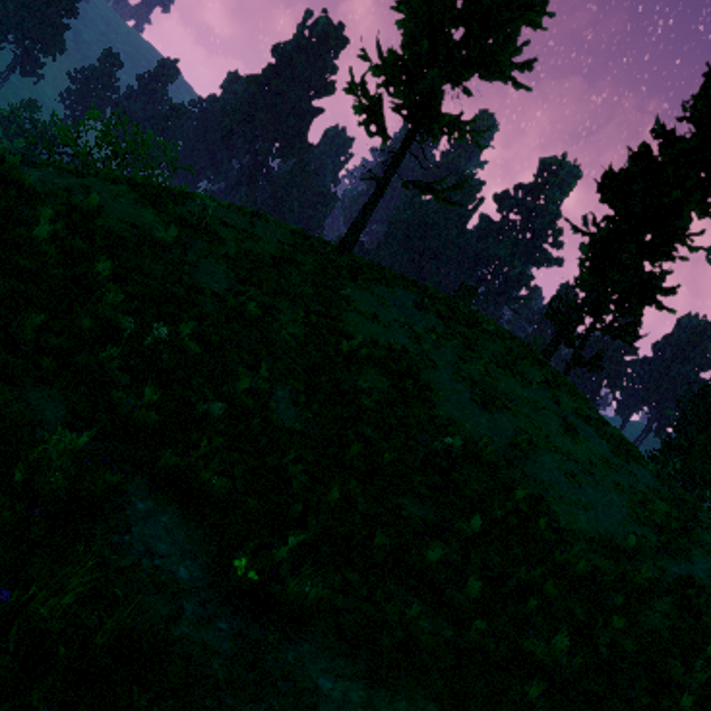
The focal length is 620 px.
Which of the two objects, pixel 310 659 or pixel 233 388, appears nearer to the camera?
pixel 310 659

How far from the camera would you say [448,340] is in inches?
666

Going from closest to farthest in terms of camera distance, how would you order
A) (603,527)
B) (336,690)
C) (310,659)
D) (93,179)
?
(336,690) < (310,659) < (603,527) < (93,179)

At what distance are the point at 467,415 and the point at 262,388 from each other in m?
5.57

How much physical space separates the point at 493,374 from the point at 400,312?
305cm

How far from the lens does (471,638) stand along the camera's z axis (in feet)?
19.1

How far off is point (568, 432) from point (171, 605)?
13889 millimetres

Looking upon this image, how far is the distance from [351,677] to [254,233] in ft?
45.9

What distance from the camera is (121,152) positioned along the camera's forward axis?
5586cm

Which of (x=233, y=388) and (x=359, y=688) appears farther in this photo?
(x=233, y=388)

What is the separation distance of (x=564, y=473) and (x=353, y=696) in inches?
447

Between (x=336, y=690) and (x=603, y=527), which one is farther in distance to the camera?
(x=603, y=527)

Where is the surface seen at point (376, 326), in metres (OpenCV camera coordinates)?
(0.61, -0.72, 15.73)

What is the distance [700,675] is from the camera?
24.7ft

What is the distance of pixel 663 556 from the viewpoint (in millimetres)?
11979

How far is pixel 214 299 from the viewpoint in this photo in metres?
13.3

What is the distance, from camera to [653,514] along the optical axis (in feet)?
45.9

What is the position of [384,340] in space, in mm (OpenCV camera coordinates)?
(788, -372, 15443)

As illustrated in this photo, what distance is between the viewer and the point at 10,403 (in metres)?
5.12

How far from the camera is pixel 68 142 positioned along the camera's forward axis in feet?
172

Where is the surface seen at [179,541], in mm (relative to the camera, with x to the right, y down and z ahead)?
(-1226, 1341, 4731)

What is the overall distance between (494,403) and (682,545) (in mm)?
5434

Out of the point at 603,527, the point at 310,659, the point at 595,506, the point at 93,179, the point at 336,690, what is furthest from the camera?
the point at 93,179
